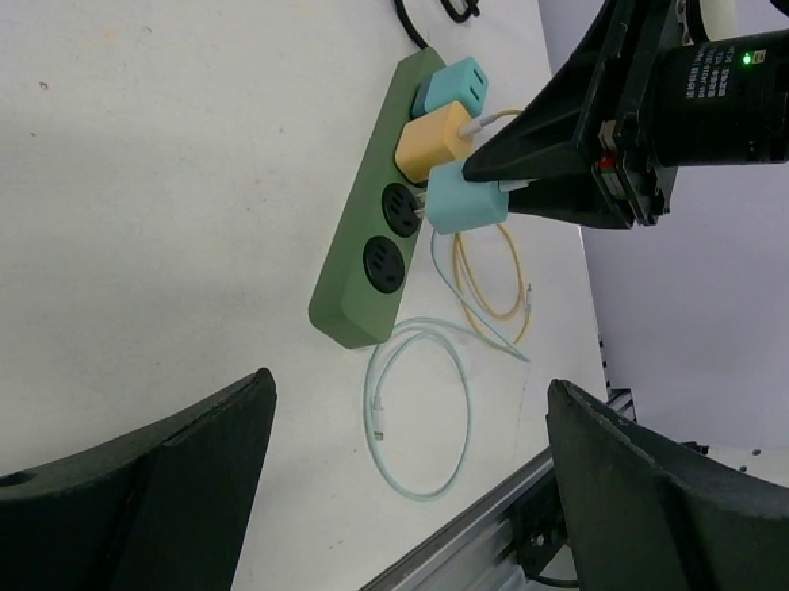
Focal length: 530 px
(1) Looking at the image, are the gripper's fingertips to the left or to the right of the plug at (462,81)?
Solution: left
(2) Horizontally in the image, which side of the green power strip at (362,277) is the gripper on?
Solution: right
(3) Is 280 millimetres forward too short, in the sense that the gripper's fingertips would stop short of the green power strip at (362,277)?
Solution: No.
